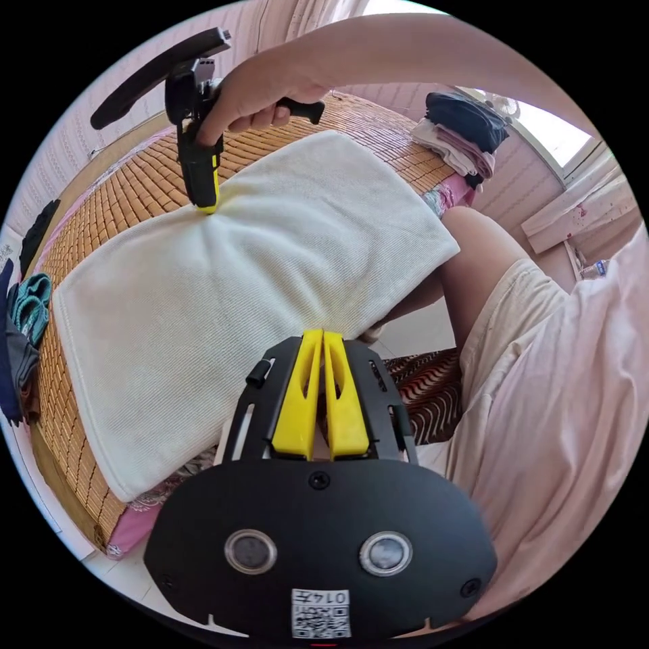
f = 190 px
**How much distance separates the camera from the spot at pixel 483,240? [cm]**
25.7 cm.

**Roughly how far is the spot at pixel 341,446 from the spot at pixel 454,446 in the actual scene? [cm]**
21.0 cm.

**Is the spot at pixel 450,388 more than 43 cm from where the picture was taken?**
No.

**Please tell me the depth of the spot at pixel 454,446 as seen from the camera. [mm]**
173 mm.

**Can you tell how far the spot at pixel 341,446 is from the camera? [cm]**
6.1 cm.

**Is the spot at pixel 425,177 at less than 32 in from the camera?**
Yes.

